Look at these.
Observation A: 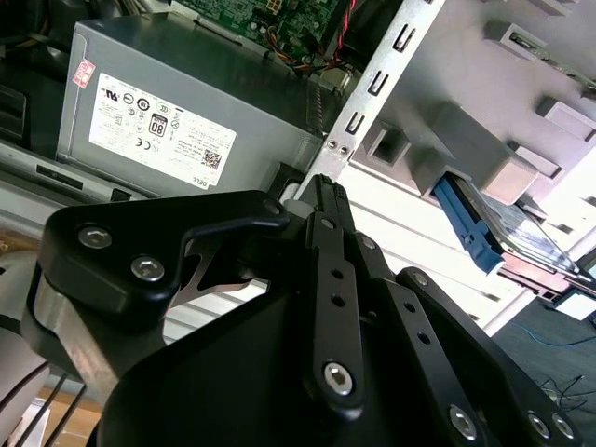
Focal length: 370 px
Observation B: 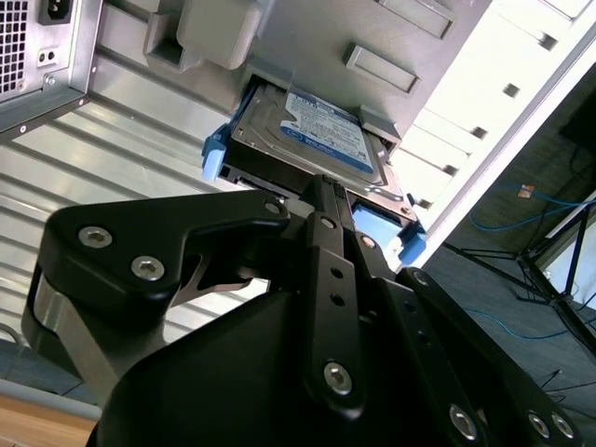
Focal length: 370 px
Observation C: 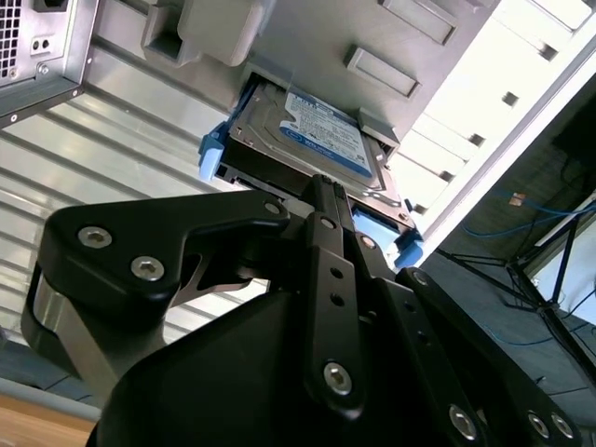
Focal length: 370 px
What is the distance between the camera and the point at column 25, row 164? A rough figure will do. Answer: 345 millimeters
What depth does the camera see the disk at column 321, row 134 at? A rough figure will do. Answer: 221 millimeters
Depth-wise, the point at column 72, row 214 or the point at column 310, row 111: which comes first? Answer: The point at column 72, row 214
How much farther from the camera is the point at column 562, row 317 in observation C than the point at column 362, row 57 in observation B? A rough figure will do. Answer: 1091 millimeters
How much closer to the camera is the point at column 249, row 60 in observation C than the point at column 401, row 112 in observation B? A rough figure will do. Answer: 43 millimeters
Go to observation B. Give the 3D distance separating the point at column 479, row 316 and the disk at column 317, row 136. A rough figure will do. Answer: 1599 millimeters
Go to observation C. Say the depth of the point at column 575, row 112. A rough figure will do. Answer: 1093 millimeters
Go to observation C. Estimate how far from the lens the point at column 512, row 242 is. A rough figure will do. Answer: 1356 millimeters
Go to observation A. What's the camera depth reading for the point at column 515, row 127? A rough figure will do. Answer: 348 millimeters
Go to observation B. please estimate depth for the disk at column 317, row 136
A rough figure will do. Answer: 214 millimeters
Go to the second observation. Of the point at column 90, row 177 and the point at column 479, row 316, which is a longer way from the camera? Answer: The point at column 479, row 316
